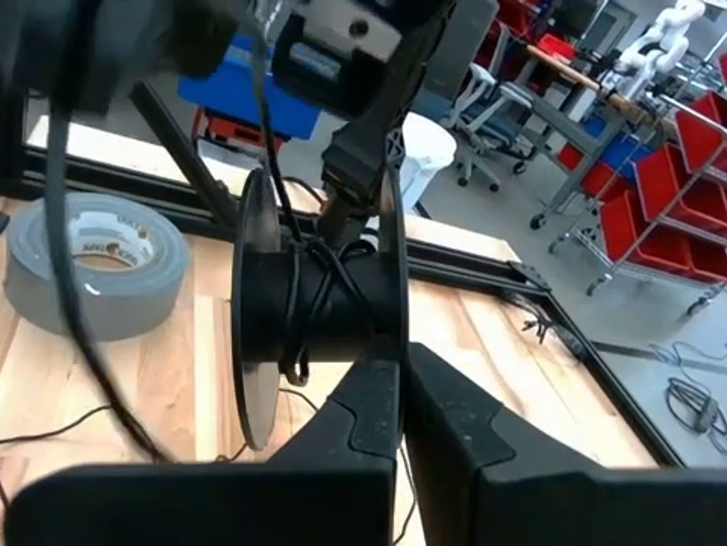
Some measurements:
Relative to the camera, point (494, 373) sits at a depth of 58.1 centimeters.
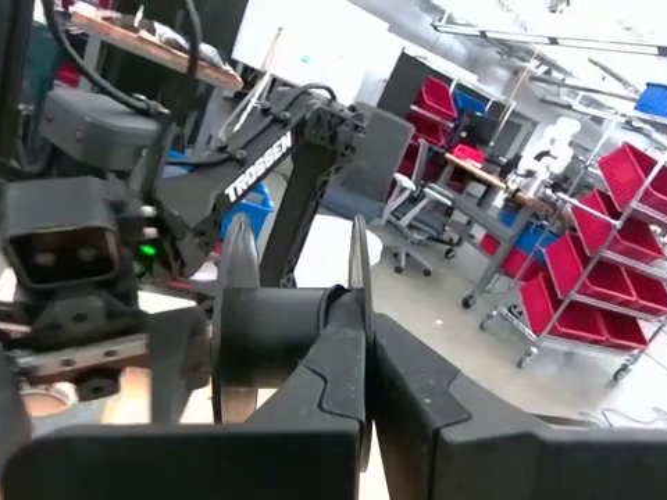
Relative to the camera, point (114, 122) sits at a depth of 25.7 centimeters.
